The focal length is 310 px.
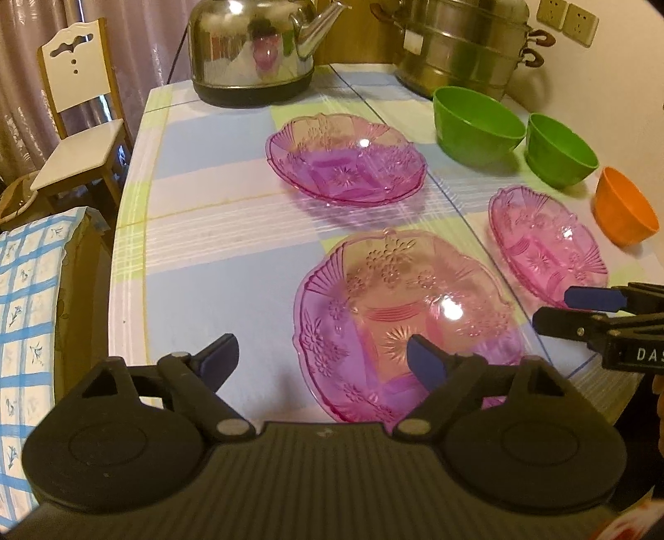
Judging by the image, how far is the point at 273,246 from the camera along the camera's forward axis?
289mm

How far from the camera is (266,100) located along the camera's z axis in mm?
444

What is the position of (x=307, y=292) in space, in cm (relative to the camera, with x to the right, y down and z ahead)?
(-1.1, 2.0, 21.6)

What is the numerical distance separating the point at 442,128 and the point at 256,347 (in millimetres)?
358

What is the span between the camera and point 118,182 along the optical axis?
102.0 cm

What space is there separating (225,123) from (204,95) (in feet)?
0.290

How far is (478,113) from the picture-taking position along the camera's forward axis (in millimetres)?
411

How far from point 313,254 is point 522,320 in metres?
0.219

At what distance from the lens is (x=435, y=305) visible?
0.852 feet

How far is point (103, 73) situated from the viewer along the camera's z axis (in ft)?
2.885

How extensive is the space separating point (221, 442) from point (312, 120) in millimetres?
382

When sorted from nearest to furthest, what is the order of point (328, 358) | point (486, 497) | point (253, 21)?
point (486, 497) → point (328, 358) → point (253, 21)

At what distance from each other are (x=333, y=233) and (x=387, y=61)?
0.572m

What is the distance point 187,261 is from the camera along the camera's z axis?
10.63 inches

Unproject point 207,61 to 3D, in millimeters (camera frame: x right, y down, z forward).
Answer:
(-180, -312, 383)

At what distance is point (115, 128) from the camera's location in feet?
3.323

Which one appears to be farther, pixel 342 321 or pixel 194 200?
pixel 194 200

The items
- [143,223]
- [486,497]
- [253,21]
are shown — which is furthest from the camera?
[253,21]

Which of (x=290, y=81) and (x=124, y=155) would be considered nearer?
(x=290, y=81)

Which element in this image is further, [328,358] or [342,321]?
[342,321]

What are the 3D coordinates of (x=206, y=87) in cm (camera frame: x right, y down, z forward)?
(-18.9, -28.4, 41.8)

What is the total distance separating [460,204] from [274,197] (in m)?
0.220

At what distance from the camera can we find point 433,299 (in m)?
0.262
